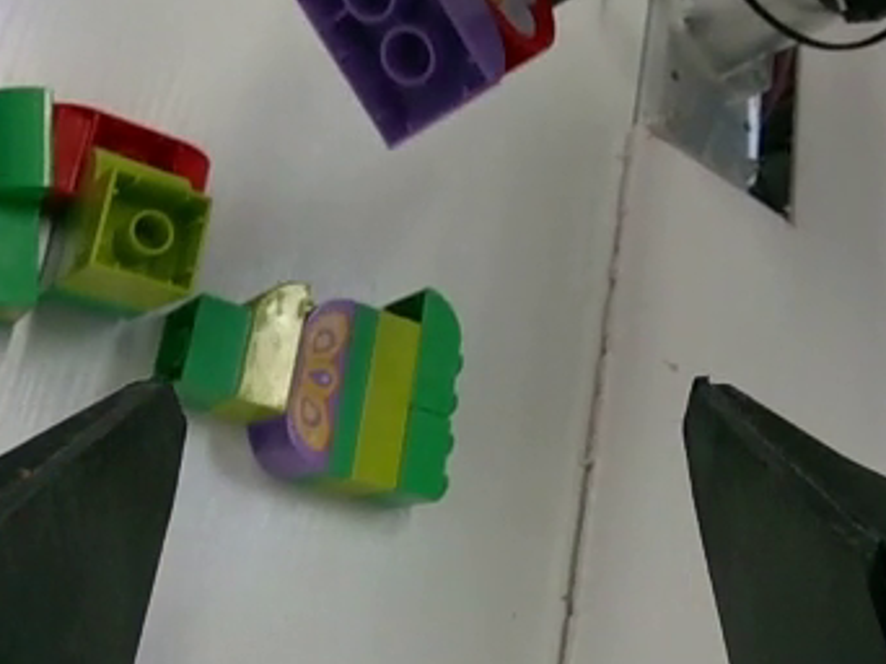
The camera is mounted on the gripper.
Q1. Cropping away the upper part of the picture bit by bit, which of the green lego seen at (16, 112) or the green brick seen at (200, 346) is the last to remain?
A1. The green brick.

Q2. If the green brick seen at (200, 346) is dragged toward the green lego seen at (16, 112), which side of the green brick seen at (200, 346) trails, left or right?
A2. Right.

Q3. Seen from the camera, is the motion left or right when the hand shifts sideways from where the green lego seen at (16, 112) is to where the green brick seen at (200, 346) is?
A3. Right.

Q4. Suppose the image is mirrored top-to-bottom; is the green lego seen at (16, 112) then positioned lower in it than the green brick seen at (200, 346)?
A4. Yes.

